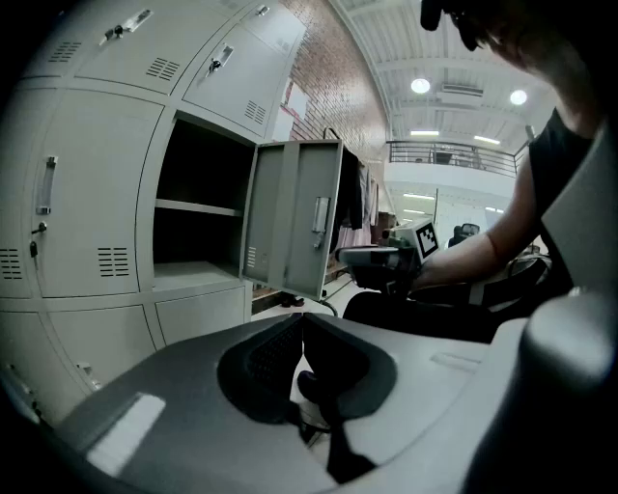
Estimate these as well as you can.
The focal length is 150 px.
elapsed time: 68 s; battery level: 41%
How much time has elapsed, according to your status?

68 seconds have elapsed.

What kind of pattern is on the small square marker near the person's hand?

A black-and-white blocky pattern

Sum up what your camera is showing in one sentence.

My dark gripper jaws are in front of a row of grey lockers with one door open, while a person sits or crouches to the right holding a device.

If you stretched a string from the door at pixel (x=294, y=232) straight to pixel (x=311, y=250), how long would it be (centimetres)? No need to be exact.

~7cm.

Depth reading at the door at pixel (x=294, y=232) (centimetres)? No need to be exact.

~38cm.

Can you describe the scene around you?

I'm facing a bank of pale grey metal lockers, one of which stands open and shows an empty interior with a shelf. To the right, a person in a dark short-sleeved top is holding a device, and some clothes hang behind the open locker. Further back there is a brick wall, a railed upper level and a white ceiling with lights.

